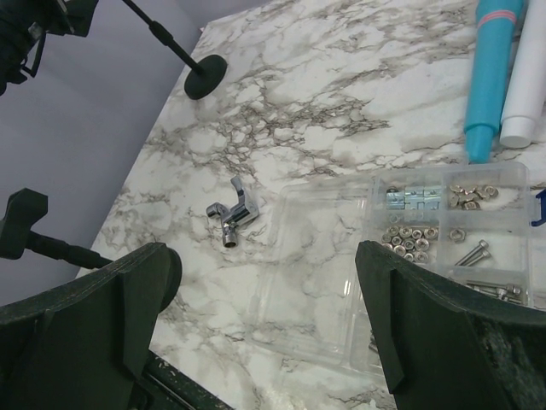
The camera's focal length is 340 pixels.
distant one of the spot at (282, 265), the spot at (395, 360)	The spot at (282, 265)
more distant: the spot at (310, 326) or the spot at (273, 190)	The spot at (273, 190)
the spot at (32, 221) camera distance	38.0 centimeters
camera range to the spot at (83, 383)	8.3 centimeters
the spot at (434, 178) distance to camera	34.8 centimeters
